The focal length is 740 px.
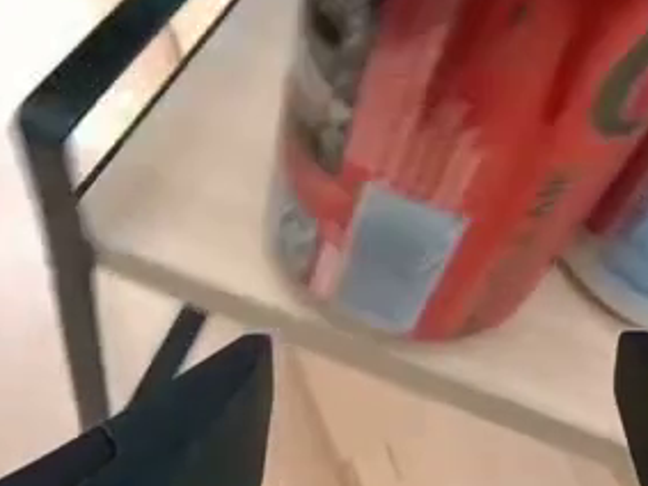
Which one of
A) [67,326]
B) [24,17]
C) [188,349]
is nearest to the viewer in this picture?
[67,326]

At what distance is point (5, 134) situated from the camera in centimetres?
36.9

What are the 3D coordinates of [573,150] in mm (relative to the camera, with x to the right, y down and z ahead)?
(40, -15, 116)

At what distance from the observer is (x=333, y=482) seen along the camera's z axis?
29.3 centimetres

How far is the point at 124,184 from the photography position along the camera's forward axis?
17.6 cm

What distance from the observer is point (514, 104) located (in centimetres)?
10.8

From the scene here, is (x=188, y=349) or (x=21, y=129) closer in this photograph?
(x=21, y=129)

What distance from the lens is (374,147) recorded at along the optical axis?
0.407 feet

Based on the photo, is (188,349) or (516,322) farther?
(188,349)

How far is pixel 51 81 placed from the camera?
14.9 centimetres

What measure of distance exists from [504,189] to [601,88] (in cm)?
2.4

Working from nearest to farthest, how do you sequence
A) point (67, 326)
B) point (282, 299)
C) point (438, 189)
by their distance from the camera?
point (438, 189), point (282, 299), point (67, 326)

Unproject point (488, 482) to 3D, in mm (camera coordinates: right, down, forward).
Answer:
(68, 99, 303)

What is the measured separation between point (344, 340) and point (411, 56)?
7.4 cm

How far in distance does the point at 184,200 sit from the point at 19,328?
0.168 m

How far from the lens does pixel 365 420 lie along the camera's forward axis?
0.311m

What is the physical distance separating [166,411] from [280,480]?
222 millimetres

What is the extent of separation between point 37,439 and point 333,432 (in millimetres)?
112

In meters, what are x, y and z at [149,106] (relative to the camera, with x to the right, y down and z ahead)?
(-0.044, -0.035, 0.192)

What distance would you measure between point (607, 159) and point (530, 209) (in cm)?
1.6

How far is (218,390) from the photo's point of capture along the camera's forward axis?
86 mm

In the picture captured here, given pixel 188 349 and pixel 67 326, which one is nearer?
pixel 67 326

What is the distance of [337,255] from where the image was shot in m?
0.146
